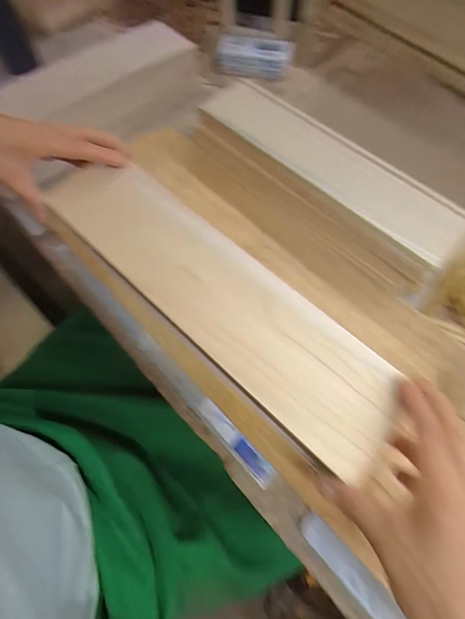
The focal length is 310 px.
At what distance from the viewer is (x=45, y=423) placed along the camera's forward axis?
1.144 feet

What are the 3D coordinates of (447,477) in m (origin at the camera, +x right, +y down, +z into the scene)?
(0.128, 0.100, 0.182)

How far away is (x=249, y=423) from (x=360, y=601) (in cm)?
18.1

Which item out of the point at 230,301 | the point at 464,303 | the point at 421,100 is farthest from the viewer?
the point at 421,100

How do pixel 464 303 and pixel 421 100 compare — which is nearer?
pixel 464 303

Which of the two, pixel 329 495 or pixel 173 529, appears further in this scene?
pixel 173 529

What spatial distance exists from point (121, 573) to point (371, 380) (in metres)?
0.31

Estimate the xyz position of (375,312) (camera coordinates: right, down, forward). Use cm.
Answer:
(18.1, 0.4, 38.9)

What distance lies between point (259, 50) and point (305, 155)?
279mm

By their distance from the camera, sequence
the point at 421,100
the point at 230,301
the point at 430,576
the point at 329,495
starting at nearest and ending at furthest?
the point at 430,576 < the point at 329,495 < the point at 230,301 < the point at 421,100

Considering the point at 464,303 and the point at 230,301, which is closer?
the point at 230,301

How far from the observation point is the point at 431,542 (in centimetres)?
17.0

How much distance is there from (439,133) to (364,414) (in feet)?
1.93

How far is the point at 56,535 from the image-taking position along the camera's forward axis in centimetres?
24.1

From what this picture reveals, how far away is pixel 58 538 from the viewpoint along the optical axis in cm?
24.0

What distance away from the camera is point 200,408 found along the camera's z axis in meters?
0.34

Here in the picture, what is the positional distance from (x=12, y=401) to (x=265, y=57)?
691 millimetres

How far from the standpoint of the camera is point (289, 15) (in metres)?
0.56

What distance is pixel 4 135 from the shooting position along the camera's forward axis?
0.29m

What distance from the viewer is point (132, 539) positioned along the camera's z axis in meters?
0.32

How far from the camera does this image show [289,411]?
237 mm

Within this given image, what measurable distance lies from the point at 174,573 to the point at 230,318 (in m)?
0.28

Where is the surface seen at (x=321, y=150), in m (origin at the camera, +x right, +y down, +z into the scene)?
(0.126, -0.223, 0.430)
